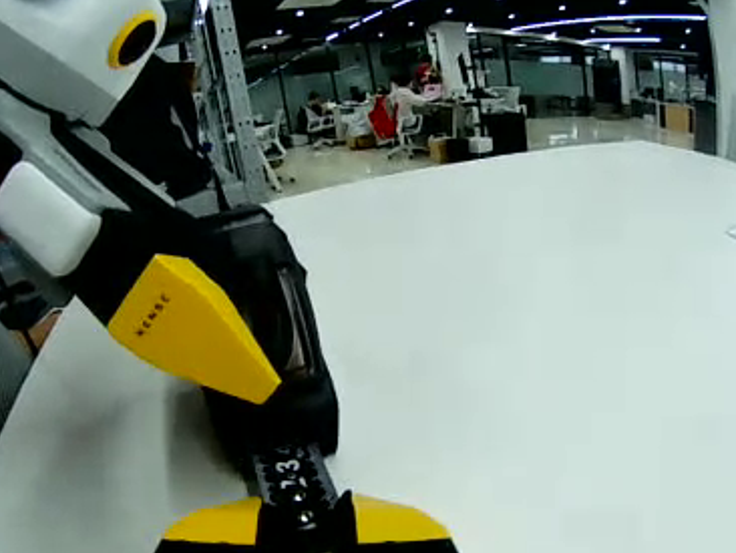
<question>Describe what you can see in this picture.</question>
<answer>A robot arm with black, white and yellow parts reaches over a large white table, with yellow-tipped gripper fingers at the bottom edge and a dark strip marked with white numbers between them. Behind the table is an open office with desks, chairs, a few people and glass partitions. The dark ceiling has bright strip lights and small spotlights.</answer>
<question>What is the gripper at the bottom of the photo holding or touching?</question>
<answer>It seems to be gripping the end of a dark strip with white numbers on it, like the tape of a tape measure.</answer>
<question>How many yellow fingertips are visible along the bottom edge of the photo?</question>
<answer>Two.</answer>
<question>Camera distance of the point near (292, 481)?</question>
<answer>119 mm</answer>
